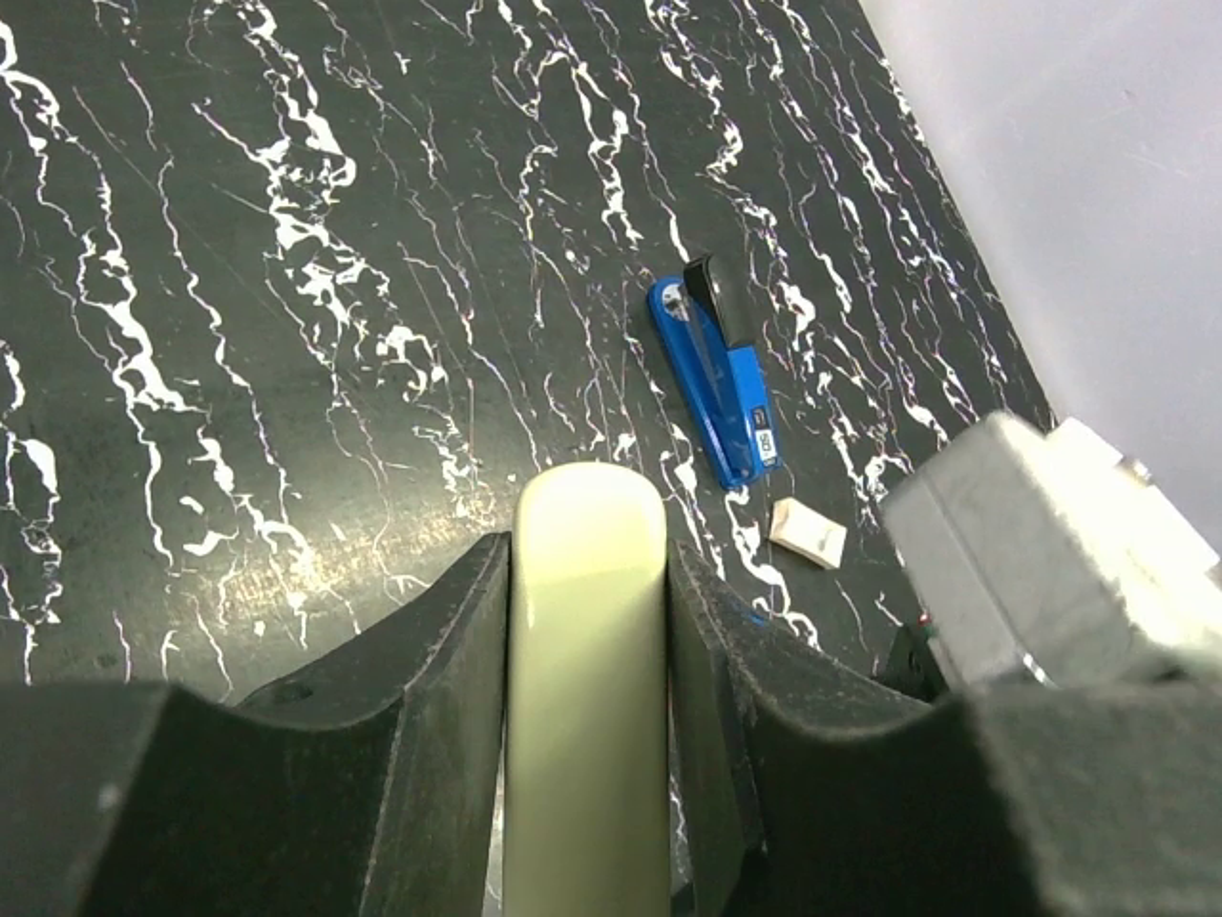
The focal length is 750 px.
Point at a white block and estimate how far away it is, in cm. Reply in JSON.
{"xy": [808, 533], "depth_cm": 51.1}
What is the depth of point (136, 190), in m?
0.39
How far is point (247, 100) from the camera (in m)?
0.43
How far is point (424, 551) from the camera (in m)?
0.41
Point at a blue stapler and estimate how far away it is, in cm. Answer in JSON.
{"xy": [701, 316], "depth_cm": 48.6}
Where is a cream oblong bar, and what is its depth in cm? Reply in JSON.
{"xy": [587, 816], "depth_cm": 11.7}
